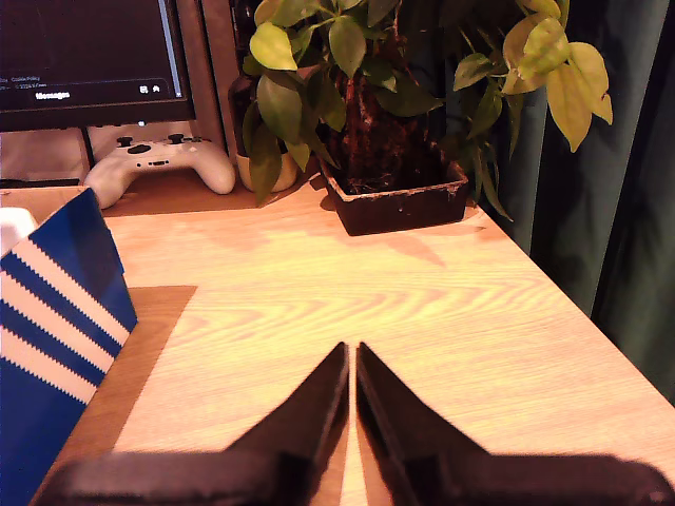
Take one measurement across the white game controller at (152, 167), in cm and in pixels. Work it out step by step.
True span ≈ 15.0 cm
Edge pixels: (88, 175), (228, 158)
Apparent span = √((228 - 88)² + (175 - 158)²) = 141 px
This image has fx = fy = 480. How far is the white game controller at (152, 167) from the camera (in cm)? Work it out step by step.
Depth = focal length × true span / apparent span = 480 × 15.0 / 141 = 51.1 cm
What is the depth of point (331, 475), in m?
0.097
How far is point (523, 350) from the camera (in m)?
0.318
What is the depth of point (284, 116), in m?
0.406
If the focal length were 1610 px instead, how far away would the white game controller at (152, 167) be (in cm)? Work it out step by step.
Depth = focal length × true span / apparent span = 1610 × 15.0 / 141 = 171.3 cm
